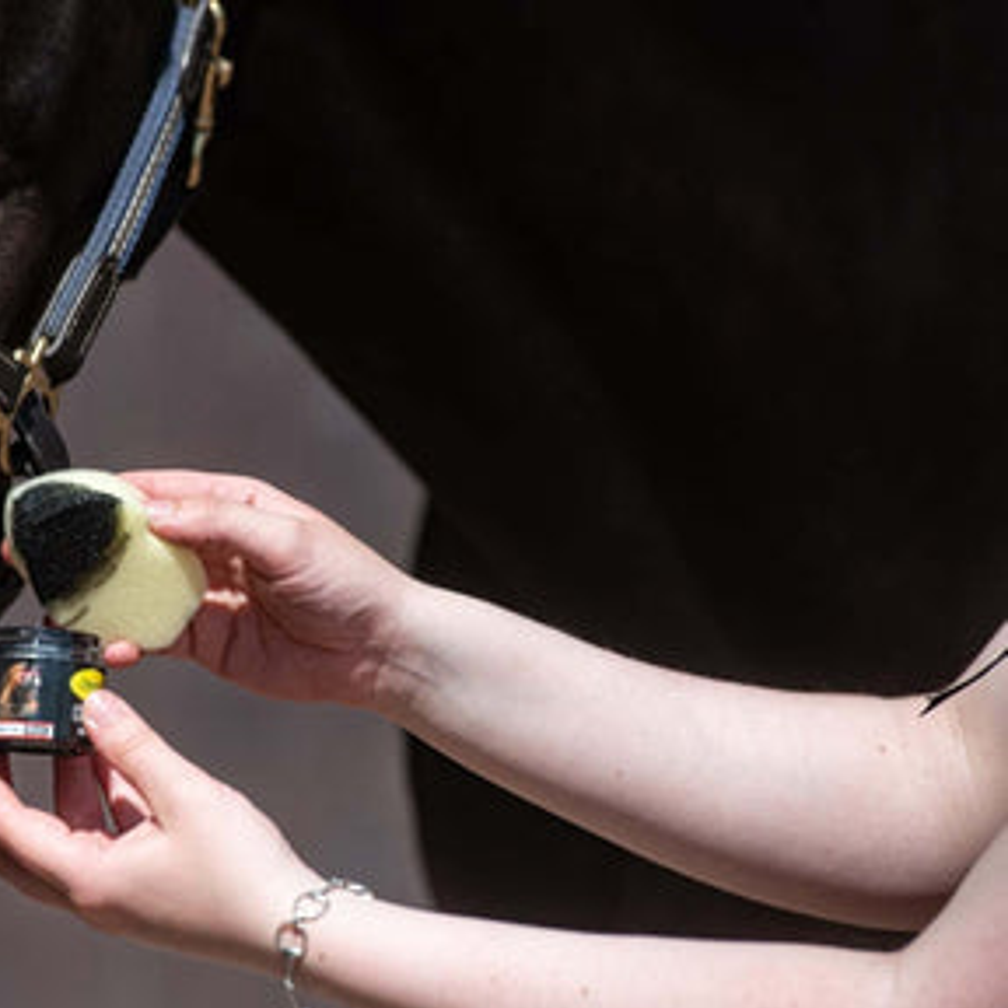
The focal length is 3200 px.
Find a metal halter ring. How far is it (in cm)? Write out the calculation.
Pixel: (22, 393)
Edge pixels: (1, 467), (47, 337)
Span in pixels = sqrt((47 - 1)**2 + (467 - 337)**2) = 138 px
Real span ~ 6.3 cm
Depth = focal length * real span / span in pixels = 3200 * 6.3 / 138 = 146.1 cm
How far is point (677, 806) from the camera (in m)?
1.344
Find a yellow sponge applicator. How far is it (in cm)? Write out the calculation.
Pixel: (99, 558)
Edge pixels: (15, 488), (183, 628)
Span in pixels = sqrt((183 - 15)**2 + (628 - 488)**2) = 219 px
Real span ~ 9.0 cm
Depth = focal length * real span / span in pixels = 3200 * 9.0 / 219 = 131.5 cm
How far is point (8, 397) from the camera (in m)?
1.441
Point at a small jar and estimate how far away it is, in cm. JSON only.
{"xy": [33, 687], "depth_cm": 127.5}
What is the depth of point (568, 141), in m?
1.671
